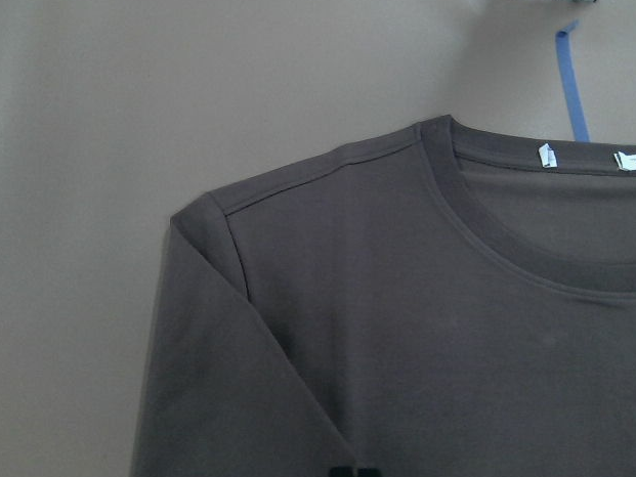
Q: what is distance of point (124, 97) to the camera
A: around 0.298 m
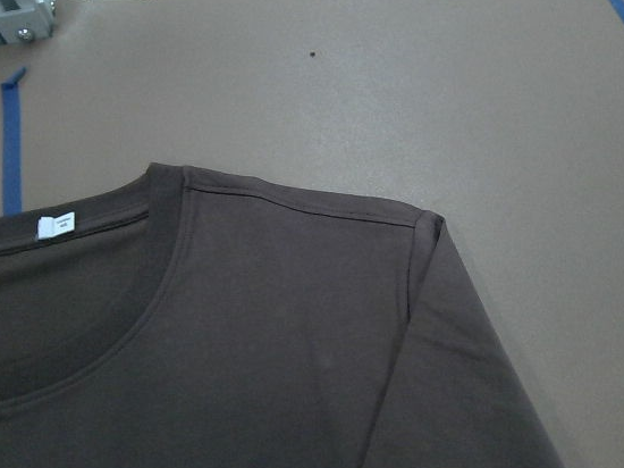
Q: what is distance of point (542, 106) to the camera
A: around 0.321 m
